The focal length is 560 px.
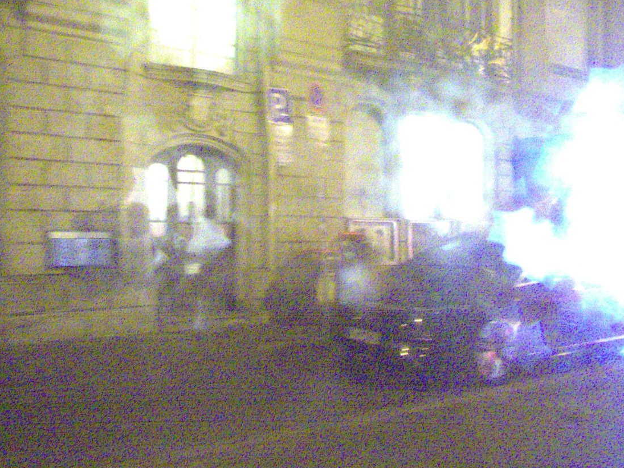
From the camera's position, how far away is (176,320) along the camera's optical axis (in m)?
7.82

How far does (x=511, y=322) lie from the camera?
5918 mm

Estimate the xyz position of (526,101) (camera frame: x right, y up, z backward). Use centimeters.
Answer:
(460, 276, -1271)

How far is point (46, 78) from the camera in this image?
22.4 feet

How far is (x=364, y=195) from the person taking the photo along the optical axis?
10.4 metres

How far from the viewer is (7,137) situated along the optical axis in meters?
6.58

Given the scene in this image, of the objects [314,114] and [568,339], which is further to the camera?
[314,114]

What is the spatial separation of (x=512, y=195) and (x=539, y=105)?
2.21m

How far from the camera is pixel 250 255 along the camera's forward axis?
8842 millimetres

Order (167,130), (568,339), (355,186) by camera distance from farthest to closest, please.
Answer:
(355,186)
(167,130)
(568,339)

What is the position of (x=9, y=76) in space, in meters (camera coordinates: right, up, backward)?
(-3.74, 1.88, -6.57)

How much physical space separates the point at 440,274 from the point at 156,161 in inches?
171

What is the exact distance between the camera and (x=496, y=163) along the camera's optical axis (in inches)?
486

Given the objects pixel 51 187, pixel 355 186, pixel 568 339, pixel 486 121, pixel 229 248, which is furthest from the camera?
pixel 486 121

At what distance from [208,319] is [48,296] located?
7.52 ft

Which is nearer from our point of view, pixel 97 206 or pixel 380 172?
pixel 97 206

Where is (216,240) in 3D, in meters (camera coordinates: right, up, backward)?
(-1.53, -0.09, -8.79)

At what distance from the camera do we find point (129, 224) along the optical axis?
7.59 meters

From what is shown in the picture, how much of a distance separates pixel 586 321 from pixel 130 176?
5834mm

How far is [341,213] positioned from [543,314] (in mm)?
4175

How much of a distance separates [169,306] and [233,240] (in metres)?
1.43

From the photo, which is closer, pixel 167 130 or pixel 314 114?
pixel 314 114

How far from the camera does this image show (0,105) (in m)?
6.58
